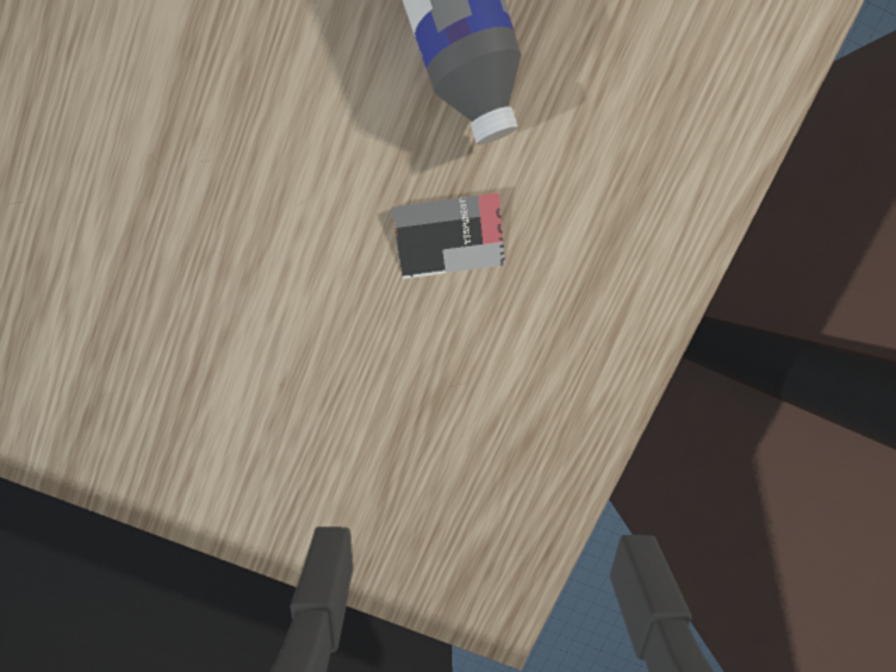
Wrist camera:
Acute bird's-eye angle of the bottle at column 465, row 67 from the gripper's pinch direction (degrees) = 68 deg
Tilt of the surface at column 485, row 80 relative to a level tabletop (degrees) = 34 deg
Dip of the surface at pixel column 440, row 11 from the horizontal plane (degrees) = 27 deg
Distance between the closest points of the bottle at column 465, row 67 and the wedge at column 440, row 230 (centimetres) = 3.5 centimeters
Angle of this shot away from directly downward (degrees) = 9 deg
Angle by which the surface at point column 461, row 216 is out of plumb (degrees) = 80 deg
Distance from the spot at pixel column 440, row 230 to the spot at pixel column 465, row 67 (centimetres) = 11.2 centimeters
